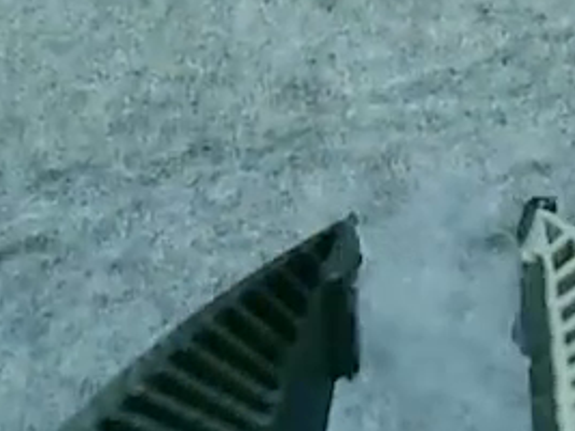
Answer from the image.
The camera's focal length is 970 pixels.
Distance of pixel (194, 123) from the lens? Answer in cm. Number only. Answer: 19
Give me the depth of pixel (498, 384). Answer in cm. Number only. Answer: 16
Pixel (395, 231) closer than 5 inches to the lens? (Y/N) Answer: N.
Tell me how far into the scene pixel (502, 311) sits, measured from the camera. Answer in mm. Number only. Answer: 161
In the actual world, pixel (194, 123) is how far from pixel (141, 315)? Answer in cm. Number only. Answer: 4
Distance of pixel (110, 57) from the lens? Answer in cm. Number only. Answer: 20
